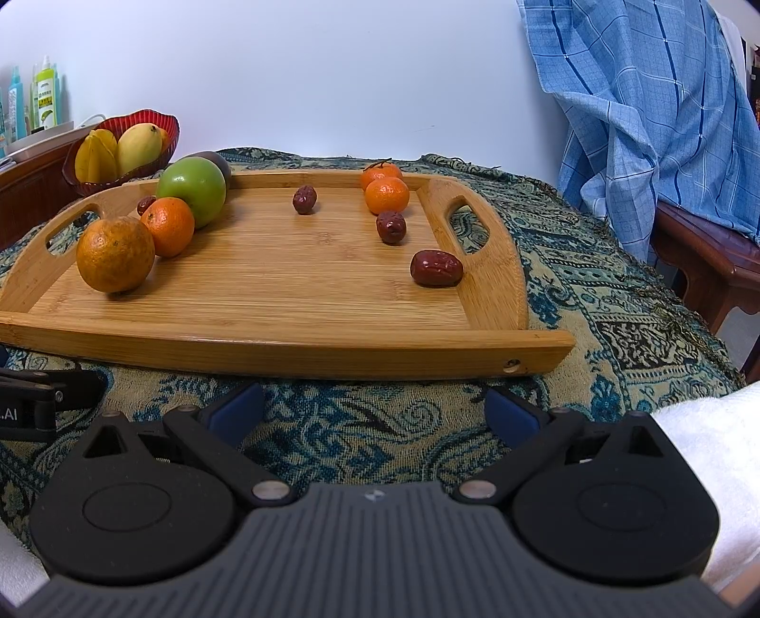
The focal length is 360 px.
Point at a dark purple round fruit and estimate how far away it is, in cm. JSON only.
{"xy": [392, 224], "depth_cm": 23.7}
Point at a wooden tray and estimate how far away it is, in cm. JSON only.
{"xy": [273, 290], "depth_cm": 19.5}
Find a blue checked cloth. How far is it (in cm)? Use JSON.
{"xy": [640, 151], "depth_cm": 40.0}
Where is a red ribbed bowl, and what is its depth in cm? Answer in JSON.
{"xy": [117, 125], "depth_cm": 47.5}
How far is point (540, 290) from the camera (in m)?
0.23
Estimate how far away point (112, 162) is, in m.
0.38
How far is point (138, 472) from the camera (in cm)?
5.3
